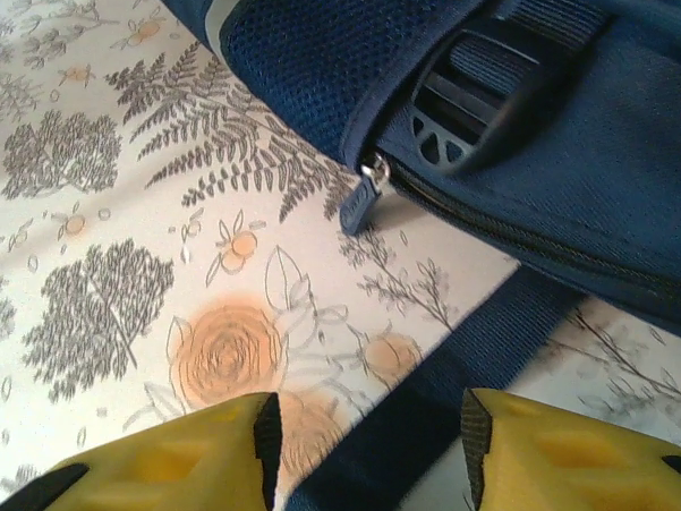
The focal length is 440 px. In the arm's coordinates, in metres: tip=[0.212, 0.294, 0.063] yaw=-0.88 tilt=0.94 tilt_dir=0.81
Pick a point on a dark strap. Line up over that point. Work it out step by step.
Dark strap: at (453, 391)
Spot straight below the gripper: (393, 430)
Gap right in the picture: about 0.020 m
Gap up in the picture: about 0.011 m
Picture right, in the arm's axes = (cos(yaw), sin(yaw)) = (cos(-0.88), sin(-0.88)) = (0.637, -0.771)
Picture up, in the arm's axes = (-sin(yaw), cos(yaw)) = (0.771, 0.637)
Move = gap right * picture right + gap up * picture up = 0.020 * (0.637, -0.771) + 0.011 * (0.771, 0.637) = (0.021, -0.008) m
New position = tip + move = (0.212, 0.294) + (0.021, -0.008) = (0.233, 0.286) m
Distance to move = sqrt(0.021^2 + (-0.008)^2) = 0.022 m
Lined up before moving (within 0.02 m)? 0.022 >= 0.02, so no
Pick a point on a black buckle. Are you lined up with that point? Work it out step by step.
Black buckle: at (476, 102)
Spot straight below the gripper: (393, 430)
Gap right in the picture: about 0.030 m
Gap up in the picture: about 0.071 m
Picture right, in the arm's axes = (cos(yaw), sin(yaw)) = (cos(-0.88), sin(-0.88)) = (0.637, -0.771)
Picture up, in the arm's axes = (-sin(yaw), cos(yaw)) = (0.771, 0.637)
Move = gap right * picture right + gap up * picture up = 0.030 * (0.637, -0.771) + 0.071 * (0.771, 0.637) = (0.074, 0.022) m
New position = tip + move = (0.212, 0.294) + (0.074, 0.022) = (0.286, 0.316) m
Distance to move = sqrt(0.074^2 + 0.022^2) = 0.077 m
Lined up (within 0.02 m)? 0.077 >= 0.02, so no
